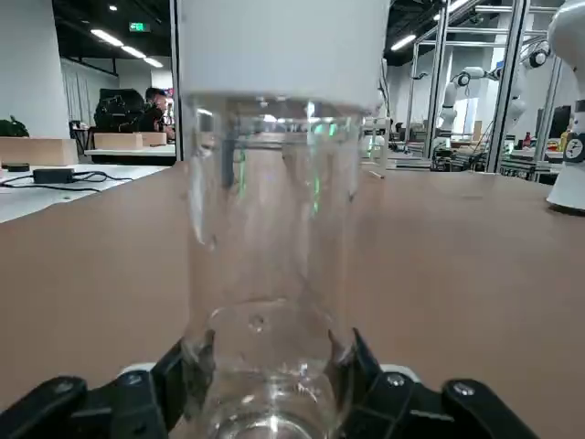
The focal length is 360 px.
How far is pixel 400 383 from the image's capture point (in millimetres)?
103

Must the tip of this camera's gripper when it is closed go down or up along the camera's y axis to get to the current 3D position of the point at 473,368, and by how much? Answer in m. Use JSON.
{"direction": "down", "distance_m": 0.038}

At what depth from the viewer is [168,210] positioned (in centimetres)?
60.9

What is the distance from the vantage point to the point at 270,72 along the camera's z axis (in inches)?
3.03

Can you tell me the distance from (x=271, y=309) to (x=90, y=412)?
57mm

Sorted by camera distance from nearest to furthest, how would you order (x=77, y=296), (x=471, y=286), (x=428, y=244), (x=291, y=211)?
(x=291, y=211)
(x=77, y=296)
(x=471, y=286)
(x=428, y=244)

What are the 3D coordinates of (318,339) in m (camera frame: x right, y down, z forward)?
(0.007, 0.033, 0.102)

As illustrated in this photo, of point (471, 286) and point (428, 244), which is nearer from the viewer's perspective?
point (471, 286)

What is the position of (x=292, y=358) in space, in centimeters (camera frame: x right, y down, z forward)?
(0.0, 3.8, 10.0)

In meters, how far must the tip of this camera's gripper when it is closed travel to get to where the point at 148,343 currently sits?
0.121

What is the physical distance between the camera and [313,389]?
0.103 meters

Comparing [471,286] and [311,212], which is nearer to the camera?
[311,212]

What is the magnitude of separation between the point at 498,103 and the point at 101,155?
76.95 inches

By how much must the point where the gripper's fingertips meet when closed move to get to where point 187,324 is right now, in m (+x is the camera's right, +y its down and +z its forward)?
(-0.069, 0.022, 0.101)

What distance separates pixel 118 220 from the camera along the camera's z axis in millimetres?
533

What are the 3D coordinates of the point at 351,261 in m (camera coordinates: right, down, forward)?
(0.064, 0.041, 0.396)

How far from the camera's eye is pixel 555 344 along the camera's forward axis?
0.801 ft

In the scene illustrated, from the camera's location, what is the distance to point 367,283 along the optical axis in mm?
338

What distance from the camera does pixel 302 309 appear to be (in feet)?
0.321

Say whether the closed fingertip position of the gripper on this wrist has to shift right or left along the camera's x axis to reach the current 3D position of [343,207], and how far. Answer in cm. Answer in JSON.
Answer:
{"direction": "right", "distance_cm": 2.2}

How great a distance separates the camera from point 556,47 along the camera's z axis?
672 millimetres

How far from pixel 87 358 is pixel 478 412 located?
217 mm

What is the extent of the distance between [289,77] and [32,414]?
103mm

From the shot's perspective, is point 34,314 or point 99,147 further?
point 99,147

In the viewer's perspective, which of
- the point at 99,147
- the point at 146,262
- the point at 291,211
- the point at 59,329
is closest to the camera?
the point at 291,211

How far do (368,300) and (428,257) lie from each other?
144 mm

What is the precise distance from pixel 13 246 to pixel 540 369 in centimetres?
52.3
